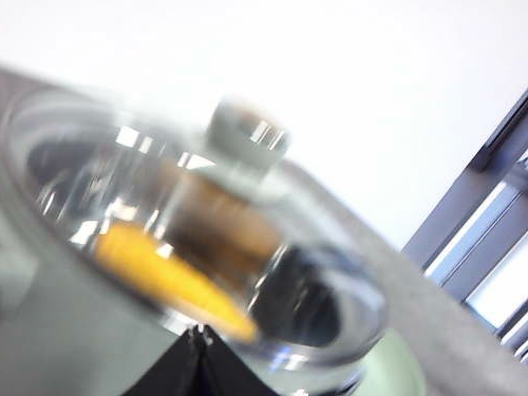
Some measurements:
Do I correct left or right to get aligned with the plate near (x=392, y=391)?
Right
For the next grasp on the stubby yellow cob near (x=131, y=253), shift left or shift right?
Left
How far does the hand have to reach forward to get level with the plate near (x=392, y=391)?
About 281mm
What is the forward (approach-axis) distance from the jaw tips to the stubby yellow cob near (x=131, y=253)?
About 173mm
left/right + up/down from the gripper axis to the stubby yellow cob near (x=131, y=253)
44mm left, 42mm down
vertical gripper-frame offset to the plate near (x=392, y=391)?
231mm down
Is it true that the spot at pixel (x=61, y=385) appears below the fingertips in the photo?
Yes
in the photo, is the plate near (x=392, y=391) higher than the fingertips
No
